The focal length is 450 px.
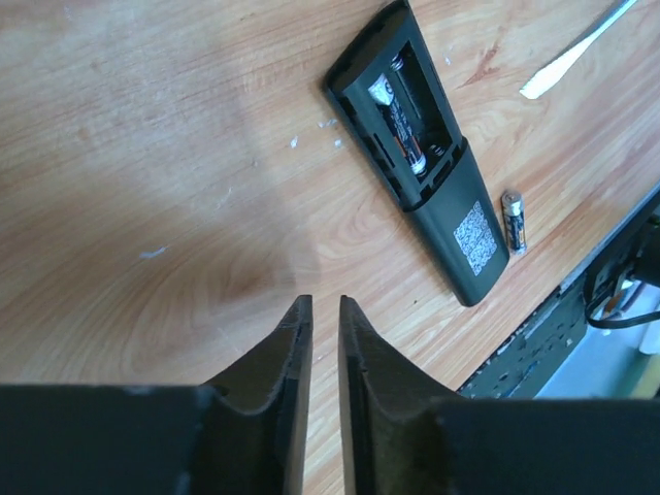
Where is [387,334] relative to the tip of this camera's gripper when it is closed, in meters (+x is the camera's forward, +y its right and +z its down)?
(0.063, 0.029, 0.023)

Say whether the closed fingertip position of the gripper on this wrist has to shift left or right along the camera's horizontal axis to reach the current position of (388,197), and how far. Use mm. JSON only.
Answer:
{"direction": "right", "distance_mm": 25}

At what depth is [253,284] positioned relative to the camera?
5.77 inches

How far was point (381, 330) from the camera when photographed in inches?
8.16

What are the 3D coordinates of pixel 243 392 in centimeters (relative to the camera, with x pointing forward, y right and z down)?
(7.4, -1.4, 2.4)

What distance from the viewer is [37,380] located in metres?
0.11

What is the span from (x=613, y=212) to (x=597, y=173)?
0.08 metres

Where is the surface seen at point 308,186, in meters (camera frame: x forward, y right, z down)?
(0.147, -0.007, -0.020)

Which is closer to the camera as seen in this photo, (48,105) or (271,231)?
(48,105)

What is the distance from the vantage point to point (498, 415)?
0.03 metres

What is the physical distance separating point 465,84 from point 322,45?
7.8 centimetres

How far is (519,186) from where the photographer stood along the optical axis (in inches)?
9.70

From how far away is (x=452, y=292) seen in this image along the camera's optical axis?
24.0 cm

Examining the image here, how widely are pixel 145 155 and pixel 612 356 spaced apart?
2.224 feet

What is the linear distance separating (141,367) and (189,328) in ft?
0.06

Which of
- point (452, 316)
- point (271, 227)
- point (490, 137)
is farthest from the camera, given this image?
point (452, 316)

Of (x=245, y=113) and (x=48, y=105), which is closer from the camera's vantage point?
(x=48, y=105)

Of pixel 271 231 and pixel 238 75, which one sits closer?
pixel 238 75

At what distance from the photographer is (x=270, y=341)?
0.337 feet

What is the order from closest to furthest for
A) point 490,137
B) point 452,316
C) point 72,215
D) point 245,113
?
point 72,215
point 245,113
point 490,137
point 452,316

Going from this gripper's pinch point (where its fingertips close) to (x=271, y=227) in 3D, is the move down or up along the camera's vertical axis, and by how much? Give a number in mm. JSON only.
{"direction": "up", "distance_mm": 25}

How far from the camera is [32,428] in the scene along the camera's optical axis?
0.105 feet

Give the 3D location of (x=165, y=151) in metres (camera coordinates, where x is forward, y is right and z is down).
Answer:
(0.112, -0.041, -0.024)

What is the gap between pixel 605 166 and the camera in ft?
1.08

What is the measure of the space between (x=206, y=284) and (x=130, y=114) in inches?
2.09

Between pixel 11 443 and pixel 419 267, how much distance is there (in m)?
0.19

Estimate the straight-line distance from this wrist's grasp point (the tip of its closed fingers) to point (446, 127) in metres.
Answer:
0.08
